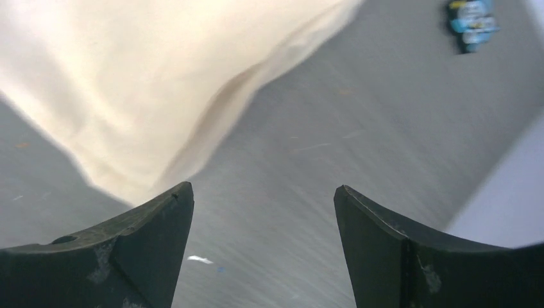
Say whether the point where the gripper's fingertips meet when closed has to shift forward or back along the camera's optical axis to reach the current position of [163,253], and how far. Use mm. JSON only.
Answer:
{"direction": "back", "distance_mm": 42}

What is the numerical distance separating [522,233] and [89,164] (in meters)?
0.544

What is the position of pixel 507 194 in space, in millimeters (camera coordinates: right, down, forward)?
(368, 57, 424)

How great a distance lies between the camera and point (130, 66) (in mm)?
260

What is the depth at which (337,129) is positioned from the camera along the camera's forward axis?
0.337 metres

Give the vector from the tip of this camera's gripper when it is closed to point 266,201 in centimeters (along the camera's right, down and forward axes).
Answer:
(0.1, 3.4, 18.0)

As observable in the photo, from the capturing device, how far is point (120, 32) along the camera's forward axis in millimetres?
252

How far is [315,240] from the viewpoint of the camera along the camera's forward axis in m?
0.361

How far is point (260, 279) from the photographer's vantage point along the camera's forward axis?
34.8 cm

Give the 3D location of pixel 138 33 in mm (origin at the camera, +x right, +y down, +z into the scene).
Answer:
(-121, -116, 256)

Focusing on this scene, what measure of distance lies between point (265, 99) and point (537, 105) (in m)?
0.446

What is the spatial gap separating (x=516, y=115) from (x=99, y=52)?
0.564 metres

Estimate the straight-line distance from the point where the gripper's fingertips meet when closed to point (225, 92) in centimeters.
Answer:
17.0

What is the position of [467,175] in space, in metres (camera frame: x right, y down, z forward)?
(0.304, 0.027, 0.419)

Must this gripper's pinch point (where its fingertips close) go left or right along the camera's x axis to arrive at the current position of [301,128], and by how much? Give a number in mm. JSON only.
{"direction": "right", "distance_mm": 41}

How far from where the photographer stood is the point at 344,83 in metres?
0.328

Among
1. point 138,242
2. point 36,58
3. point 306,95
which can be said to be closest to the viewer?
point 138,242

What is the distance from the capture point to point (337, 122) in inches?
13.24

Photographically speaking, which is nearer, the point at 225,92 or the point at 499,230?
the point at 225,92

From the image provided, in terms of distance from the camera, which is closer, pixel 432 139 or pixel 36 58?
pixel 36 58

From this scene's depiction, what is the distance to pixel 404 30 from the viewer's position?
1.108 ft

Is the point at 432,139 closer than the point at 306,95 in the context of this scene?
No

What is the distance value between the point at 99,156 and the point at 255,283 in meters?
0.231

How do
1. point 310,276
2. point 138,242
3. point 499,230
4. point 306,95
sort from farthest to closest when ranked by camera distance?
point 499,230 → point 310,276 → point 306,95 → point 138,242

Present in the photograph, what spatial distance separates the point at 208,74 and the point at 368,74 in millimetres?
191

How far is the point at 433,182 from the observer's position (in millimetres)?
401

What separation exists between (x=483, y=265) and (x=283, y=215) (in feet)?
0.974
